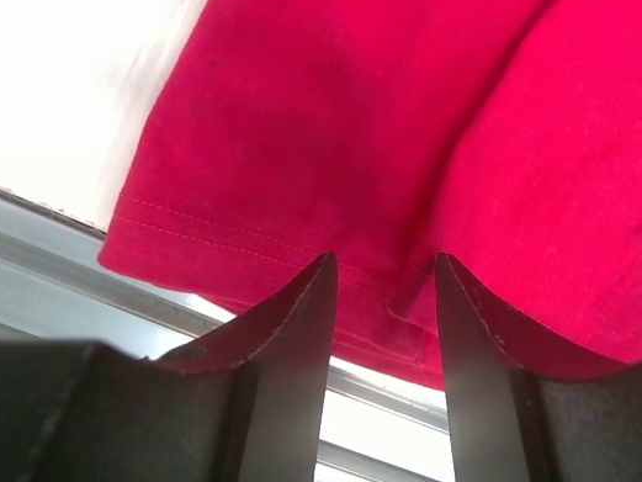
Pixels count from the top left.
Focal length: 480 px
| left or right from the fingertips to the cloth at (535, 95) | right |
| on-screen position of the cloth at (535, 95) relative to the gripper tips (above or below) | above |
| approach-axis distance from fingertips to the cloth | 56 millimetres |
